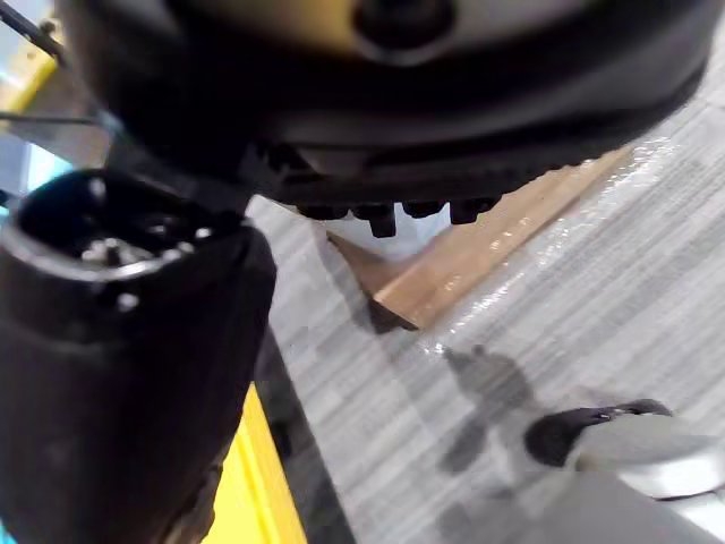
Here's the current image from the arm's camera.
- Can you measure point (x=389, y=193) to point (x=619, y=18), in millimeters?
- 41 millimeters
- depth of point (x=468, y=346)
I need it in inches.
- 24.3 inches
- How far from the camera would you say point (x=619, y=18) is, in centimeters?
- 4.1 centimeters
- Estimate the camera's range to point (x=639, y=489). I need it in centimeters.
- 22.1 centimeters
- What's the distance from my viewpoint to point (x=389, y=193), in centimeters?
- 6.9 centimeters
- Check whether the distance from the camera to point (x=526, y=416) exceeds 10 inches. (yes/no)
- Yes
